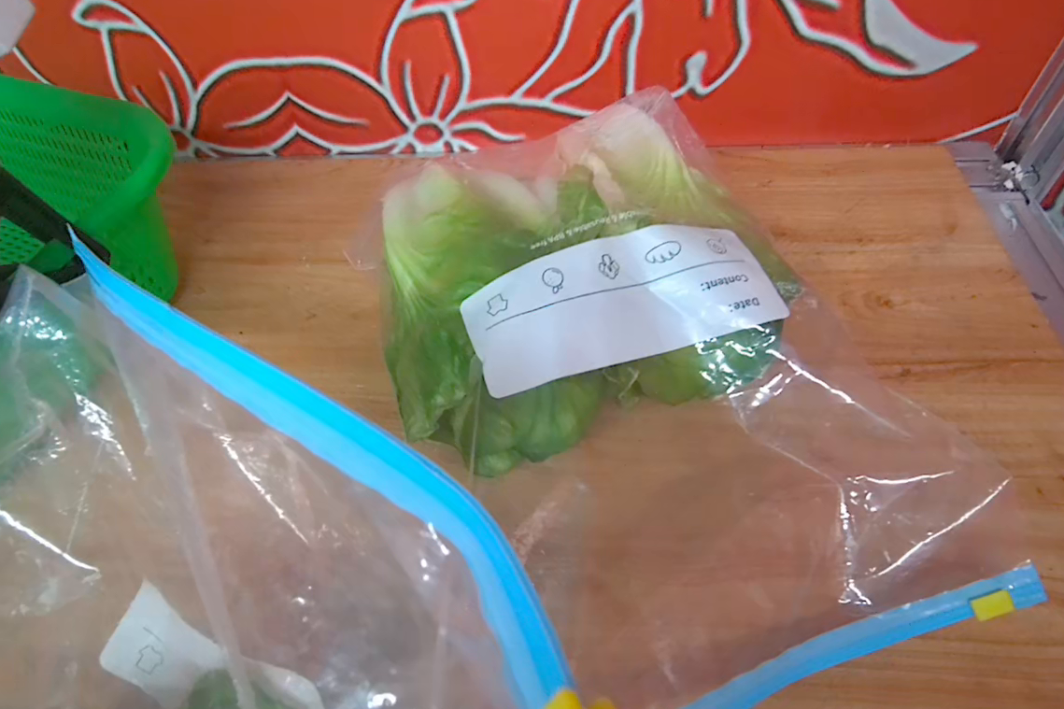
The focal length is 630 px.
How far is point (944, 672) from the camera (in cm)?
26.6
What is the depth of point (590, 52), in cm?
49.3
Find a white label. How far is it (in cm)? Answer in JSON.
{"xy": [618, 304], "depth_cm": 28.6}
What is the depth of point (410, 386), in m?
0.320
